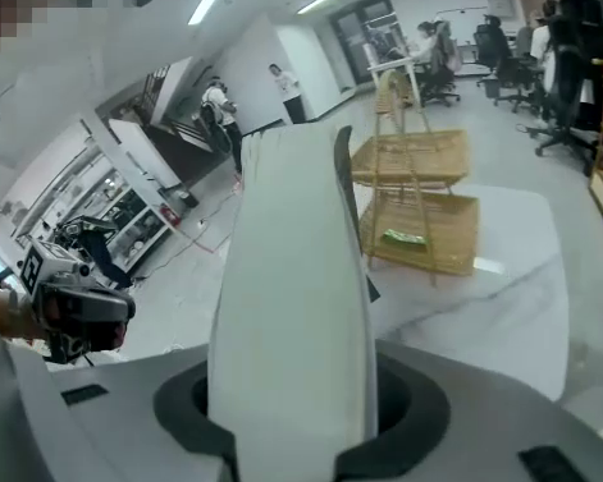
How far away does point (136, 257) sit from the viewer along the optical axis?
95.97 inches

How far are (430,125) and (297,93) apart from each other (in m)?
2.932

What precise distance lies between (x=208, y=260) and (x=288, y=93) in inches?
149.15

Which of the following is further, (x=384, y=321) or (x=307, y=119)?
(x=307, y=119)

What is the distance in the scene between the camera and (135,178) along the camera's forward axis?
2.465m

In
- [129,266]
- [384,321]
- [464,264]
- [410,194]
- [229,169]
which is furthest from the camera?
[229,169]

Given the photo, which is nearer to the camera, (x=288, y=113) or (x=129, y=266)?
(x=129, y=266)

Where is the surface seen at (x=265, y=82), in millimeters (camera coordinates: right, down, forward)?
(-841, -3664, 3692)

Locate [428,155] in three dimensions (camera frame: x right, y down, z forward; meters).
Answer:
(0.191, -0.130, 0.246)

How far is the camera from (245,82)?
388.7 centimetres

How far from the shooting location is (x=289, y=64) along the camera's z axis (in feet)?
10.285

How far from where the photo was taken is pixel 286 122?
14.275 feet

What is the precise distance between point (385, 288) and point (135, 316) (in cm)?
244.9

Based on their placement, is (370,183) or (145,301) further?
(145,301)

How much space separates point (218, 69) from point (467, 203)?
6141 mm

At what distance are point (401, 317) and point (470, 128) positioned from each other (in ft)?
7.736

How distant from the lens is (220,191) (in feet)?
10.073

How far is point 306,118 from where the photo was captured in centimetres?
391.9

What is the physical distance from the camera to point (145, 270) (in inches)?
91.30

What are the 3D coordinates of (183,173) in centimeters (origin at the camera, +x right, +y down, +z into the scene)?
(-326.3, -187.9, 473.2)

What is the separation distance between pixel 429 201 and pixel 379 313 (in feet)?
0.949

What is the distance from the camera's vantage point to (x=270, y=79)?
360.2 cm

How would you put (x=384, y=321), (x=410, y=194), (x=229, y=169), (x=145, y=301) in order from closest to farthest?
(x=384, y=321) < (x=410, y=194) < (x=145, y=301) < (x=229, y=169)
